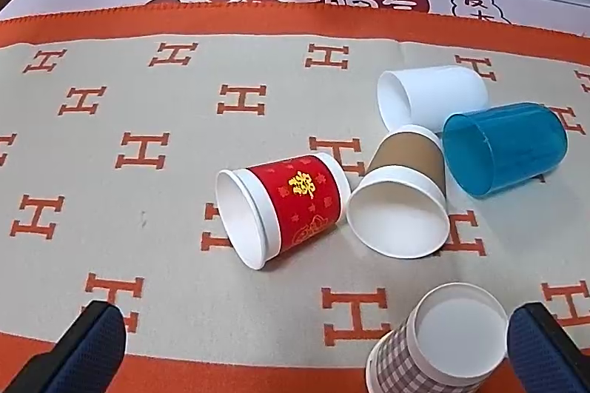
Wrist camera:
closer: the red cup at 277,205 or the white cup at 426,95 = The red cup.
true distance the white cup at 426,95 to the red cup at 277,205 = 6.8 inches.
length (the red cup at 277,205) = 3.7 inches.
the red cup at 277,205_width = 2.2 inches.
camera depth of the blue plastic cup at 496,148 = 13.1 inches.
